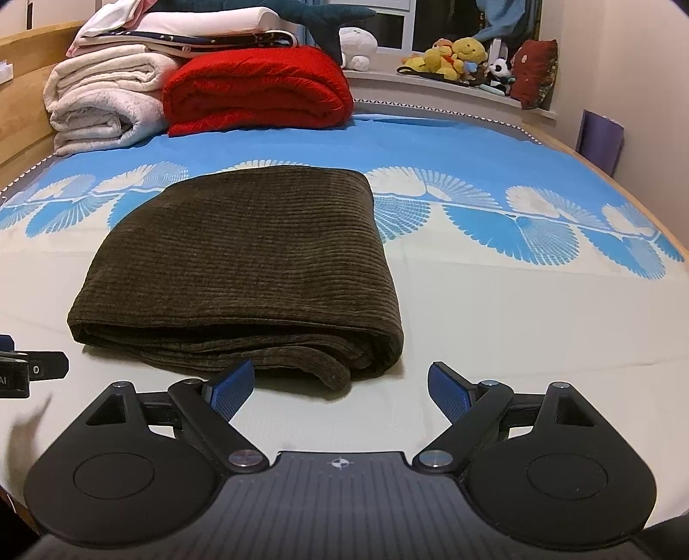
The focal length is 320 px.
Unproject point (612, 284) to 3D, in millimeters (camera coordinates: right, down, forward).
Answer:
(445, -9, 401)

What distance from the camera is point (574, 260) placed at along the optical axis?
1.440 ft

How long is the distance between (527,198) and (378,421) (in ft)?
1.980

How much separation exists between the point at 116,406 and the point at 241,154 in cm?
72.8

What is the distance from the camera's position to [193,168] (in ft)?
2.062

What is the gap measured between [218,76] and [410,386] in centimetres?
91.2

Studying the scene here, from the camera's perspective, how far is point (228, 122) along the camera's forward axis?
32.81 inches

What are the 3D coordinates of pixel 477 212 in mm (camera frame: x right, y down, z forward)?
(234, -136, 523)

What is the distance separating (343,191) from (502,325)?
0.232m

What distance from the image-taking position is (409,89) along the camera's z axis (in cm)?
121.0

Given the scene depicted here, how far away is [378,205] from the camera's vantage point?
0.513 metres

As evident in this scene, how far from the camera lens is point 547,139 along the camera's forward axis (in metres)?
1.054

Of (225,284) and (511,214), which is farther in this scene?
(511,214)

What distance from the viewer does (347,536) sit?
0.128ft

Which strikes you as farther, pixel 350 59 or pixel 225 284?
pixel 350 59

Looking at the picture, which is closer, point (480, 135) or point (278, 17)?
point (278, 17)

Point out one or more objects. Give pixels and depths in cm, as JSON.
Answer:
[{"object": "folded red blanket", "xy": [258, 90], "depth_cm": 75.9}]

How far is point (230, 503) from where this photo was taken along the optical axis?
44mm
